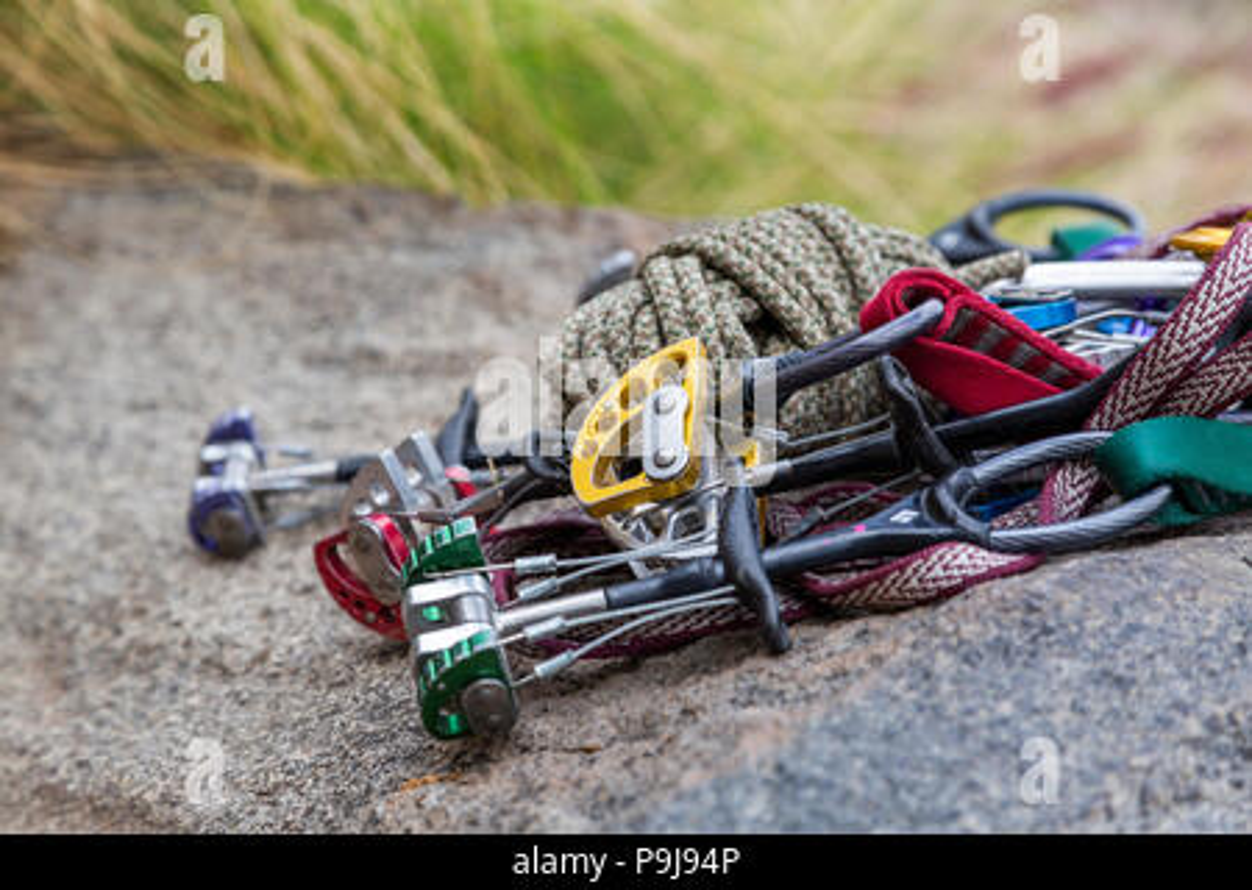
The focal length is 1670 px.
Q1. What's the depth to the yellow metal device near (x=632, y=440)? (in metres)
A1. That's 0.451 metres.

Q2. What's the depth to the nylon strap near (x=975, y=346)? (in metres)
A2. That's 0.463 metres.

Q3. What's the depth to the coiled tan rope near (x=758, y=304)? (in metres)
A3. That's 0.495 metres.

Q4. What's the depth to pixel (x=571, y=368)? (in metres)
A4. That's 0.492 metres.

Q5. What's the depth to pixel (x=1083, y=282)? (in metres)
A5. That's 0.506 metres.

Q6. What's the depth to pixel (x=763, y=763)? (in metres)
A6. That's 0.386 metres.

